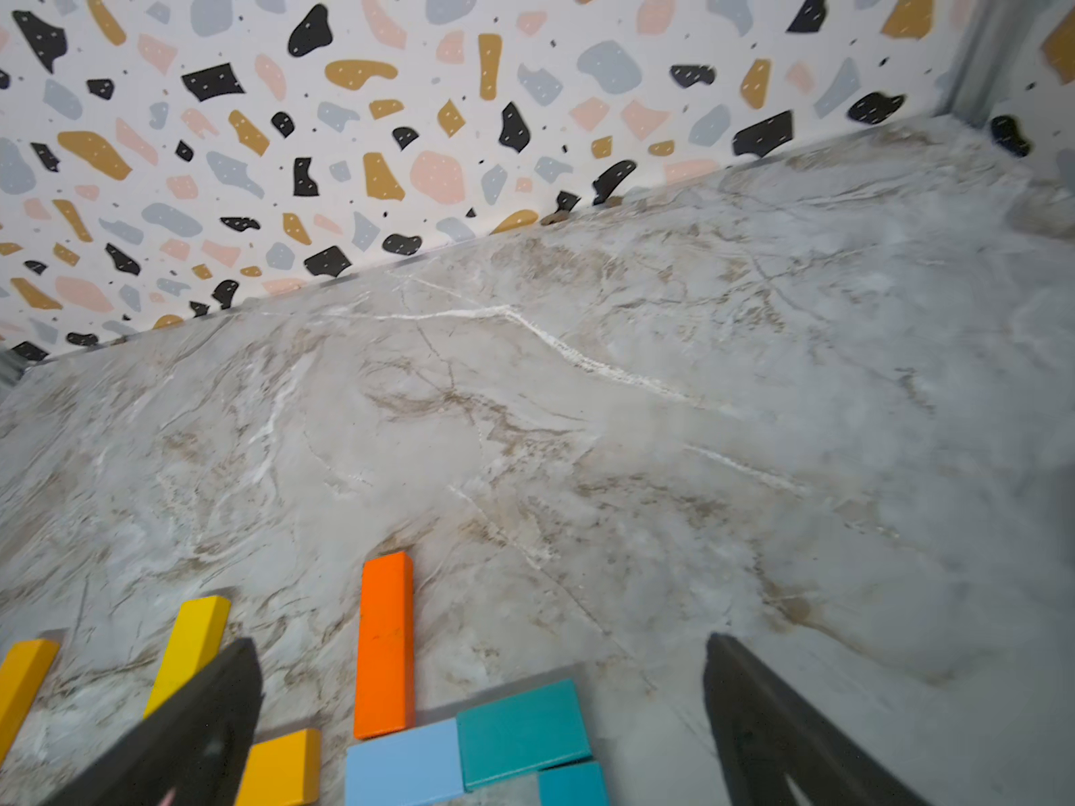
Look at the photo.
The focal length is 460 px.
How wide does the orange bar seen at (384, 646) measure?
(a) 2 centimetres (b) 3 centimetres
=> (b) 3 centimetres
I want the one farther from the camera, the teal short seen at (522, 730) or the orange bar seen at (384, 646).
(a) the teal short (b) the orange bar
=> (b) the orange bar
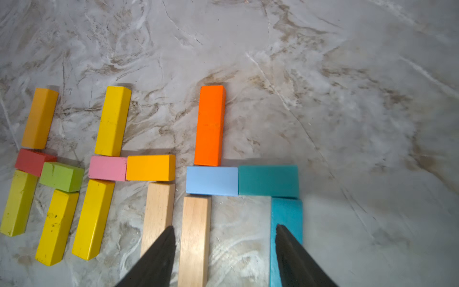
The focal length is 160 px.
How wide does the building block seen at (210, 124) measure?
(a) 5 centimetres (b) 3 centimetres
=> (b) 3 centimetres
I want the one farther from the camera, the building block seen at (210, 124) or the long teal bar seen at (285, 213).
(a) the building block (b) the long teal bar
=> (a) the building block
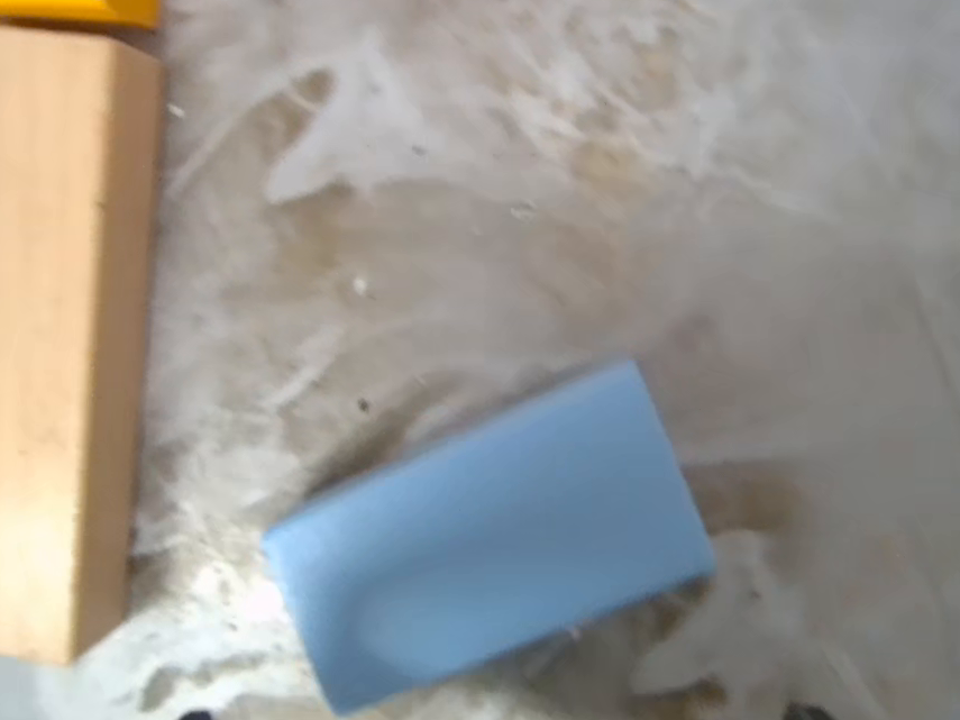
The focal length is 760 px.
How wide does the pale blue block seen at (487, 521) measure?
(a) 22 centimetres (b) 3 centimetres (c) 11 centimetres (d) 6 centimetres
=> (b) 3 centimetres
